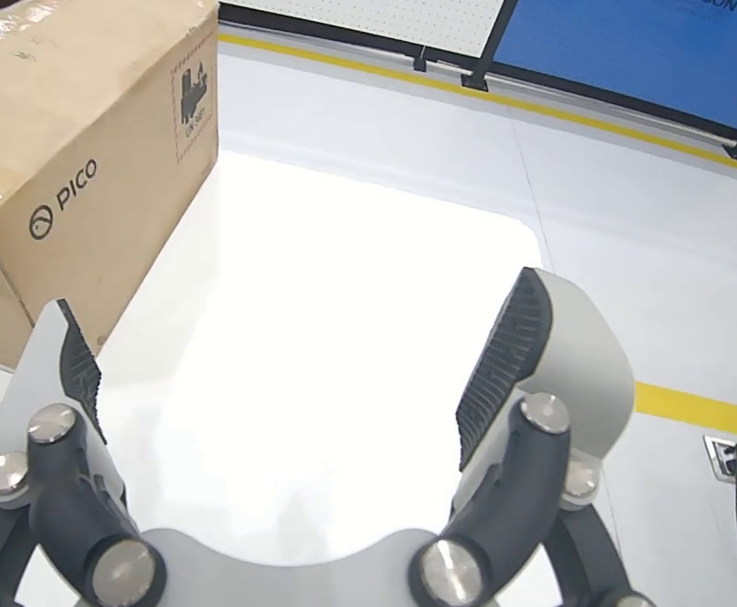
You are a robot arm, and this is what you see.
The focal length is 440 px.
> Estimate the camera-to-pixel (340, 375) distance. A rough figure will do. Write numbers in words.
Thirty-five centimetres.
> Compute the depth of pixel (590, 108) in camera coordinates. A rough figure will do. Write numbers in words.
Two hundred twenty-five centimetres.
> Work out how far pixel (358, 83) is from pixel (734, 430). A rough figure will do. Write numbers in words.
One hundred seventy-eight centimetres.
